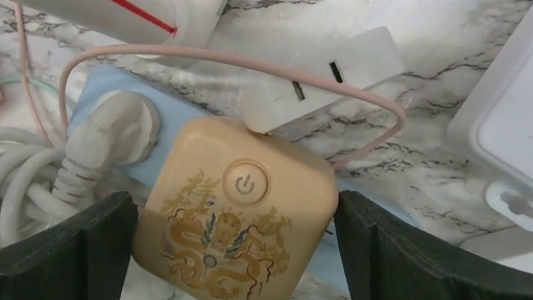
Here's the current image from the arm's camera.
Operator: Is the closest approach of the TCP's axis to the light blue power strip at pixel x=105, y=78 within 1.7 inches?
Robot: Nope.
Operator: Which way must you shift to be aligned with the white adapter at pixel x=365, y=60: left or right?
Robot: right
Operator: How much approach distance remains between the fingertips and the light blue power strip at pixel x=105, y=78 in inches? Round it. Leave out the unit.
Robot: 3
Operator: Fingertips: closer than 2 inches to the beige cube adapter at pixel x=238, y=213?
Robot: Yep.
